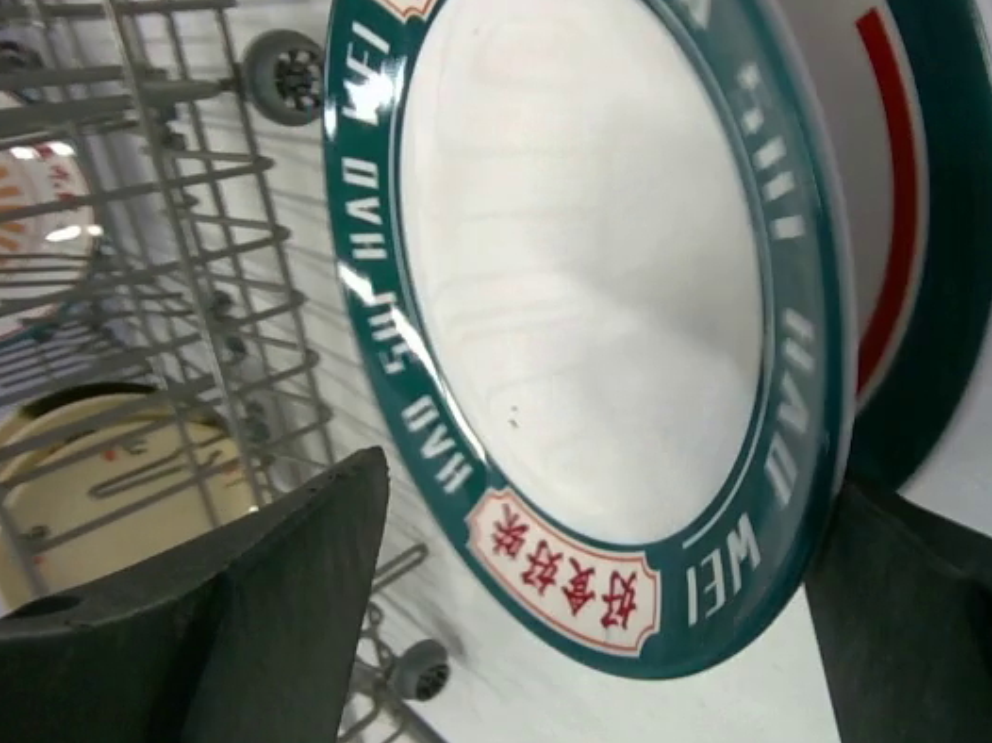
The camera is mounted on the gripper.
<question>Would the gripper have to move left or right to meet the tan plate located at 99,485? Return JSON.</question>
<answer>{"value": "left"}</answer>
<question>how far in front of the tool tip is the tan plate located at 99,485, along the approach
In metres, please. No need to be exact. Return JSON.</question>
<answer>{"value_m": 0.14}</answer>
